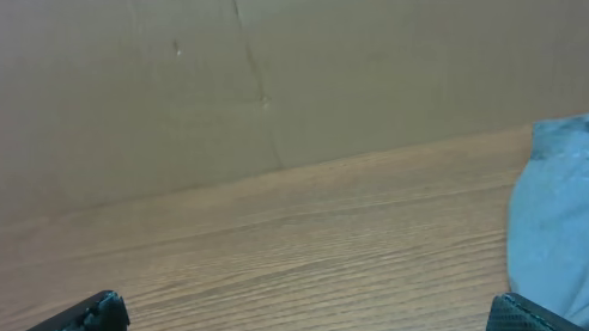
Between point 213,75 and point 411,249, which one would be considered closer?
point 411,249

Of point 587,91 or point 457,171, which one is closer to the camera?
point 457,171

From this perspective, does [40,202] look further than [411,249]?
Yes

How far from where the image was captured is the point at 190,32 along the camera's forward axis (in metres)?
0.56

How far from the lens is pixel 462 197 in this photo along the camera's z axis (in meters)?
0.45

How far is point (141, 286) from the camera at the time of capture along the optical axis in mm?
449

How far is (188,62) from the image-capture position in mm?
578

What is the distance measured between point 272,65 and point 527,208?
0.38 meters

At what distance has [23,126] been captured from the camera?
638 millimetres

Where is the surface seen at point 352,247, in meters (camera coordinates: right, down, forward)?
(0.063, 0.089, 0.417)

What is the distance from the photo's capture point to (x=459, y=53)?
55.0 centimetres

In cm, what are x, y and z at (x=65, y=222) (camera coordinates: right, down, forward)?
(-39.0, 9.8, 66.8)

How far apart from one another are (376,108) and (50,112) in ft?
1.68

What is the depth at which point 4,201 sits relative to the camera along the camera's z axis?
70.7 cm

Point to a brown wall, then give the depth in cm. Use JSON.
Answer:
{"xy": [285, 54], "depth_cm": 56.5}

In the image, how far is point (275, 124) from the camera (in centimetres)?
61.3

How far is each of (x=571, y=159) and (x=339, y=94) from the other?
0.32m

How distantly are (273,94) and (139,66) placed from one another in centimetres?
20.3
